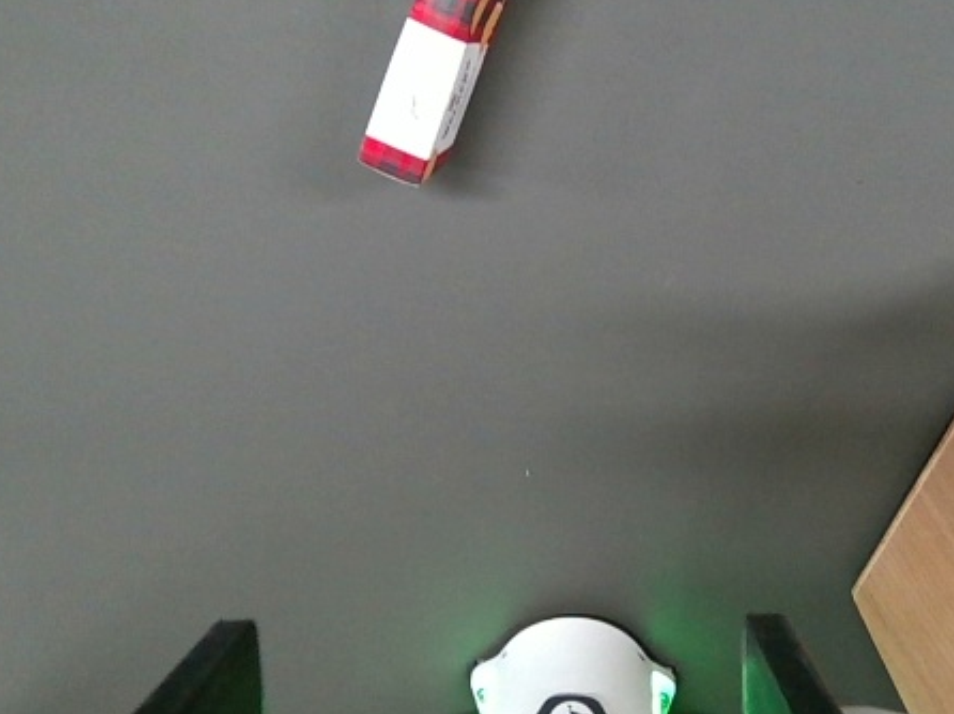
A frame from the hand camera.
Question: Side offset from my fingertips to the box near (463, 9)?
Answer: left by 1.6 inches

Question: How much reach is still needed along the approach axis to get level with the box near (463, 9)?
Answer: 13.8 inches

